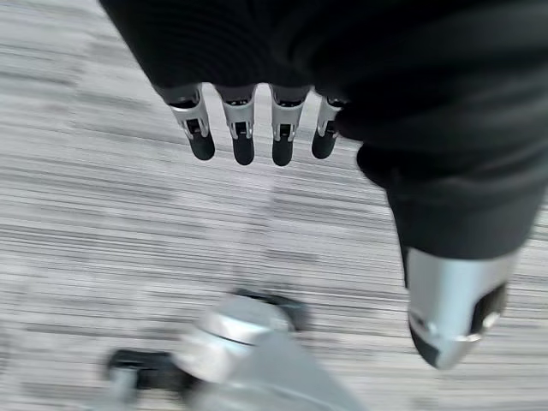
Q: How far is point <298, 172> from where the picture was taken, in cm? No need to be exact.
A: roughly 64 centimeters
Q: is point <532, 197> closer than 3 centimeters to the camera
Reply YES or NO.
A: NO
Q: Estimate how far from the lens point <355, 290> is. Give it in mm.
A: roughly 645 millimeters
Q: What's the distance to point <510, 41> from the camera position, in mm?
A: roughly 68 millimeters
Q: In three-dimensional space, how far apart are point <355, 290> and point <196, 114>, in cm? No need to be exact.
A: roughly 60 centimeters
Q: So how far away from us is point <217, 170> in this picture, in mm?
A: roughly 615 millimeters
